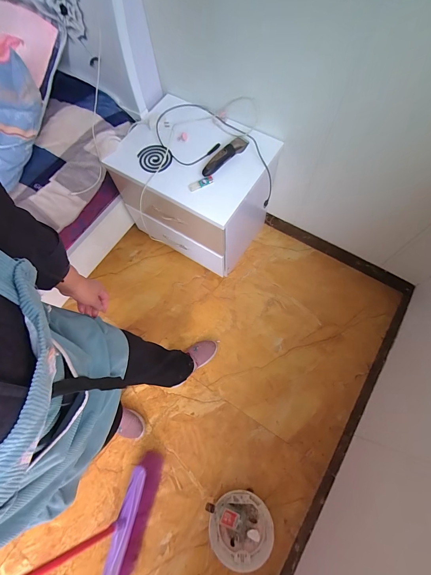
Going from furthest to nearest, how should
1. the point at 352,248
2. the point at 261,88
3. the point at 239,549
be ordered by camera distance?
1. the point at 352,248
2. the point at 239,549
3. the point at 261,88

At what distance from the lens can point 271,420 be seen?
3.386 ft

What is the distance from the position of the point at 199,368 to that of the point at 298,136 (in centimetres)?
87.7

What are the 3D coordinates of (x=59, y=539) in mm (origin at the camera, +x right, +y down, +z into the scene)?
(-522, 842, 920)

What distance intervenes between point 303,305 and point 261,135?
66.5 centimetres

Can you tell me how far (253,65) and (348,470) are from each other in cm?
119.6

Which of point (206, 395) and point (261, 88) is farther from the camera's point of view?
point (206, 395)

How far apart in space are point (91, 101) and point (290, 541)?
1551mm

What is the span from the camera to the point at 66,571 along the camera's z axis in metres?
0.88

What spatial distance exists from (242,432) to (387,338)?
67.4 centimetres

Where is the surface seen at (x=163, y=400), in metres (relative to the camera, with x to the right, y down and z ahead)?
(-0.203, 0.439, 1.072)

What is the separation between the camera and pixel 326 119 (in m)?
0.69

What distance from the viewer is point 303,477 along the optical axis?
94.7 cm

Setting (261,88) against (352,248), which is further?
(352,248)

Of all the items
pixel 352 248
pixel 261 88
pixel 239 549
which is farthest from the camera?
pixel 352 248

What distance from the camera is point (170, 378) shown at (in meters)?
0.96

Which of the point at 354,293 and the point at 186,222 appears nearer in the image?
the point at 186,222

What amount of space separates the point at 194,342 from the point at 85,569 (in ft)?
2.61

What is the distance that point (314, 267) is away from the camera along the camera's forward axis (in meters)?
1.20

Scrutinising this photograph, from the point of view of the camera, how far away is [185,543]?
2.931ft

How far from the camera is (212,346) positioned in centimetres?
110.0

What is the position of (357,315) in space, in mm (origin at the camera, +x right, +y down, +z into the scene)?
(580, 114, 1122)

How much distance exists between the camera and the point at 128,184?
0.94m
